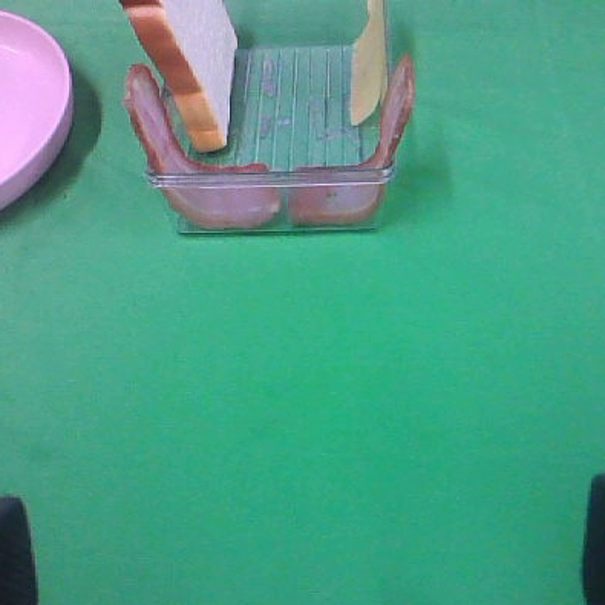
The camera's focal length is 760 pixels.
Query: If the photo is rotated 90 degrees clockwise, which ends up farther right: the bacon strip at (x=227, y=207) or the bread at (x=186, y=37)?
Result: The bread.
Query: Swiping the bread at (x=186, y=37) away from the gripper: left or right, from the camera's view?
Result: Left.
